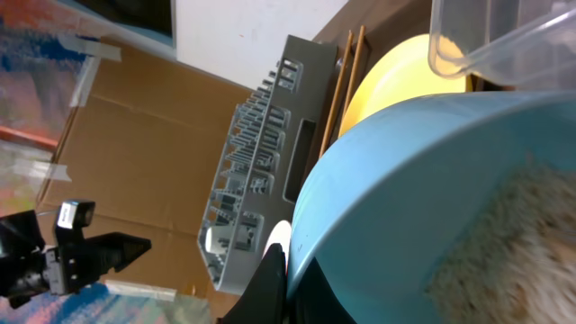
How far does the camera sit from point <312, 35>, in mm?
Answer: 727 millimetres
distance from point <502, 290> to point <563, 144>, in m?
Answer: 0.062 metres
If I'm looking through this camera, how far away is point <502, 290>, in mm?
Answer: 117 millimetres
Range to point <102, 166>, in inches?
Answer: 38.4 inches
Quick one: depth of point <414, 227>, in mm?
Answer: 132 millimetres
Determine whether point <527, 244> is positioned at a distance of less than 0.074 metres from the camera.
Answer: no
